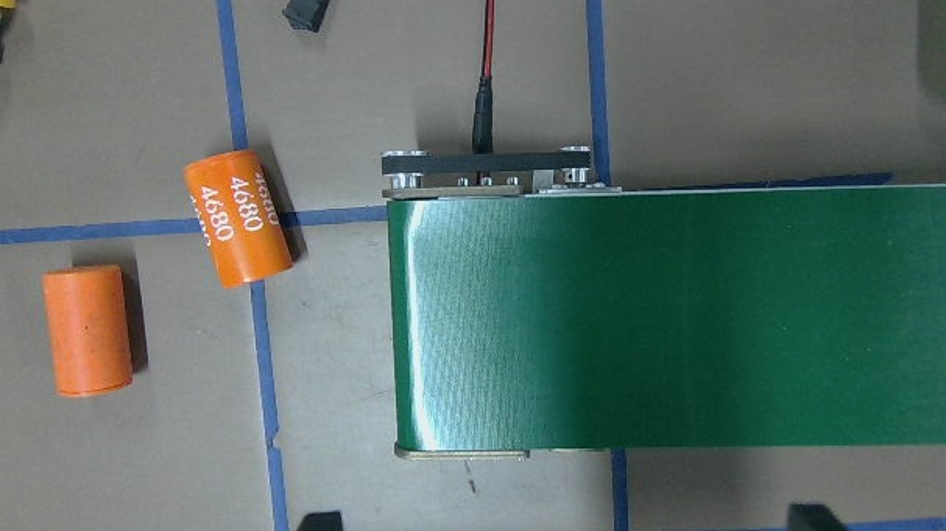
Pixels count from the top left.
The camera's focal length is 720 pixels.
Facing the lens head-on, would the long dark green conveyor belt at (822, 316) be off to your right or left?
Left.
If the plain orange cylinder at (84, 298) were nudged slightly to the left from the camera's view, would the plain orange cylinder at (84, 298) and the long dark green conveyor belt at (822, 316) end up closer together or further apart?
Further apart.
